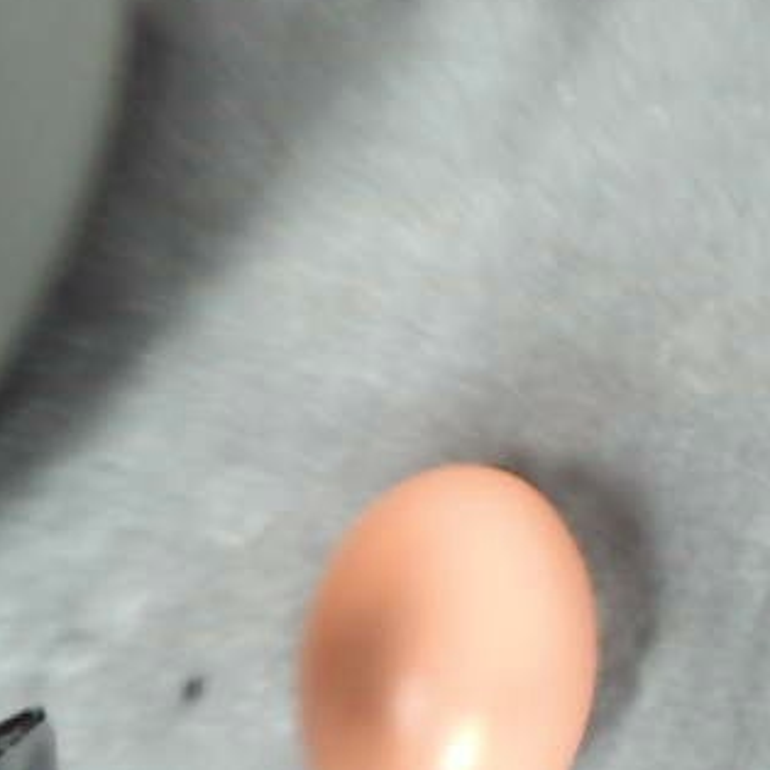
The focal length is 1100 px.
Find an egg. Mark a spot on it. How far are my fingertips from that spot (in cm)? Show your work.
Where the fingertips would meet: pixel (439, 739), depth ≈ 13.4 cm
Egg: pixel (451, 646), depth ≈ 14.5 cm
Ahead = object depth - fingertip depth = 14.5 - 13.4 = 1.1 cm
Right of the fingertips ≈ 0.2 cm
Down from the fingertips ≈ -1.0 cm
Straight-line distance = √(ahead² + right² + down²) = √(1.1² + 0.2² + (-1.0)²) = 1.5 cm
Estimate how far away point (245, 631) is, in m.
0.186
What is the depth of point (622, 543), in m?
0.182
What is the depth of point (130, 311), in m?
0.199
